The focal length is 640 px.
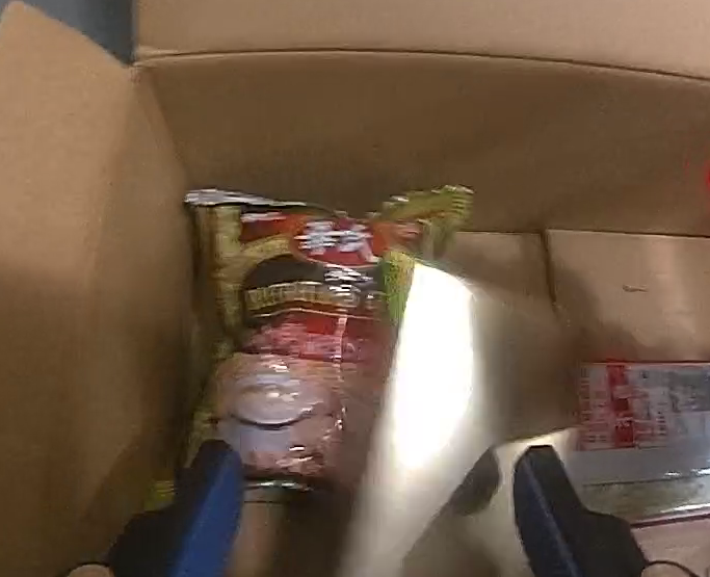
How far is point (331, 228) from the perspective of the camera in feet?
0.561

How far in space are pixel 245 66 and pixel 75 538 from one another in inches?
4.24

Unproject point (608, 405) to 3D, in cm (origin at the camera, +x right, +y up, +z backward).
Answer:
(7.7, -3.6, -18.1)

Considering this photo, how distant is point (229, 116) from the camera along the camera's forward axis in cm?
15.5

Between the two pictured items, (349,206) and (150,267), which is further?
(349,206)

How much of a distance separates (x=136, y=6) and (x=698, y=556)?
223 millimetres

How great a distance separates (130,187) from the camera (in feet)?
0.459

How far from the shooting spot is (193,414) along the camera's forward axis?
0.161 metres

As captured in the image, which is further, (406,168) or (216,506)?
(406,168)

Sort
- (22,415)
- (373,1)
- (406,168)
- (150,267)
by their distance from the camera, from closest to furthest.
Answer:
(22,415)
(373,1)
(150,267)
(406,168)

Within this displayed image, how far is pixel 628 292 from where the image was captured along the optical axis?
0.206 m

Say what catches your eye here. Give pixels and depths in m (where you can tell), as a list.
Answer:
- gold box [426, 407]
- open cardboard box [507, 105]: 0.154 m
- green-red snack bag [299, 314]: 0.159 m
- red-white packet [665, 418]: 0.179 m

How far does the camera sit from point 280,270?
0.538 ft

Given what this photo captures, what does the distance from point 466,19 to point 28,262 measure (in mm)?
106

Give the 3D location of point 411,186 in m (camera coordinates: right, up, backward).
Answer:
(0.017, 0.030, -0.187)

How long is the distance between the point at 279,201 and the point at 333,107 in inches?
1.68

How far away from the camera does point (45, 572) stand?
0.095 metres

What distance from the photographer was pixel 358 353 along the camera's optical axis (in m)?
0.160
